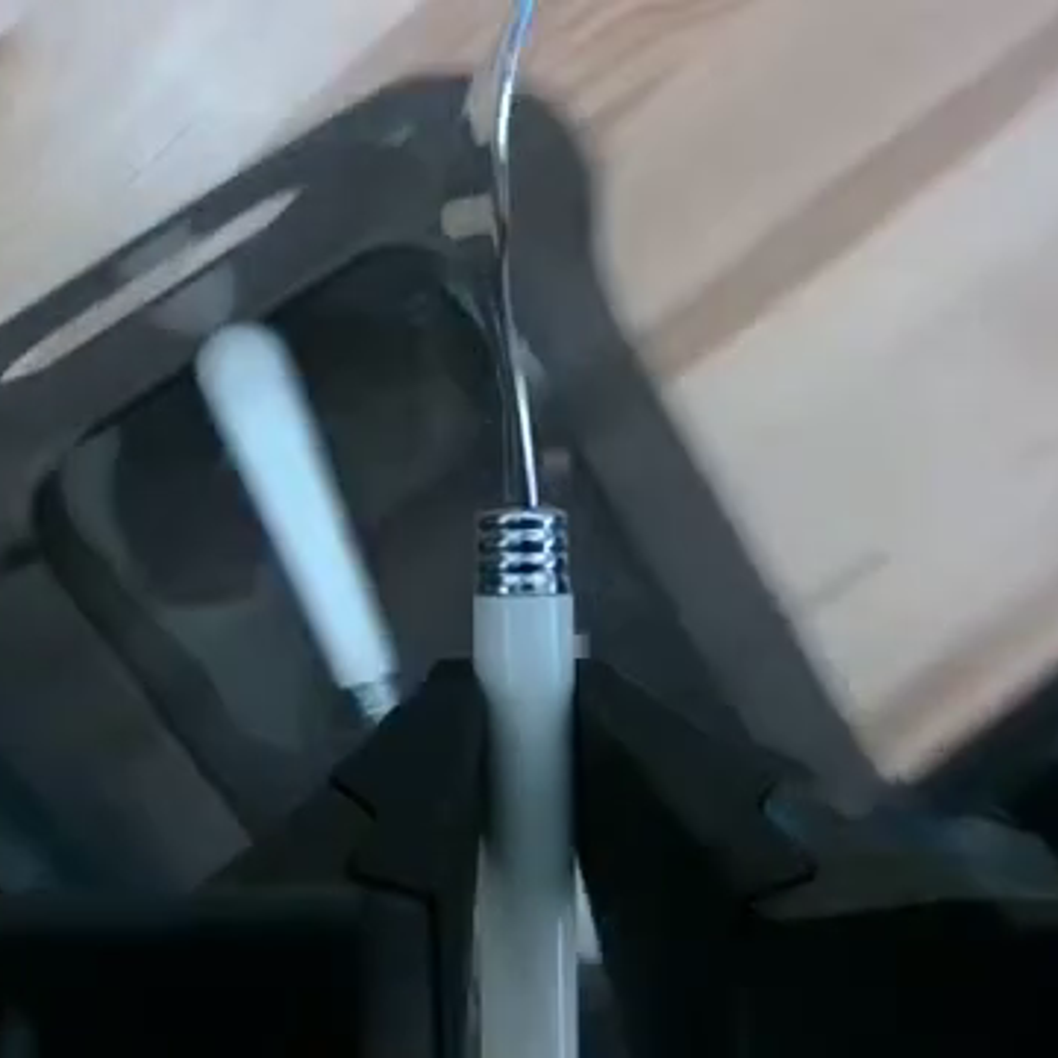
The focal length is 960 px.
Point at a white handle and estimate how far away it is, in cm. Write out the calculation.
Location: (245, 371)
Opposite edges: (272, 535), (343, 506)
Apparent size = √((343 - 272)² + (535 - 506)²) = 77 px
Physical size ≈ 1.7 cm
Depth = focal length × physical size / apparent size = 960 × 1.7 / 77 = 21.2 cm
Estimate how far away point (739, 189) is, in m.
0.228
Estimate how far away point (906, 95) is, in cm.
22.9
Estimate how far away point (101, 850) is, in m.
0.226
